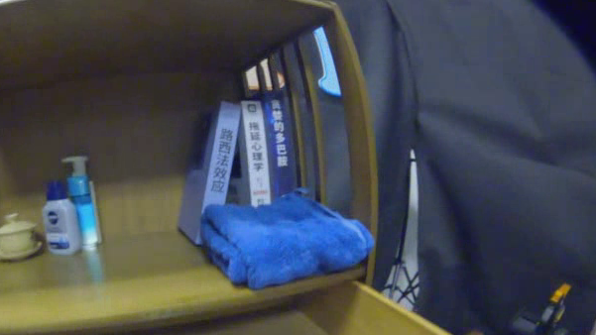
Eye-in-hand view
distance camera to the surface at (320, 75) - 91.0 cm
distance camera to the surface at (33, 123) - 45.8 cm
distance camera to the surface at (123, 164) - 54.5 cm
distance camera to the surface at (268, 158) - 51.9 cm
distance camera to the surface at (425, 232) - 113.1 cm
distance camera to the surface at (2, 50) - 28.4 cm
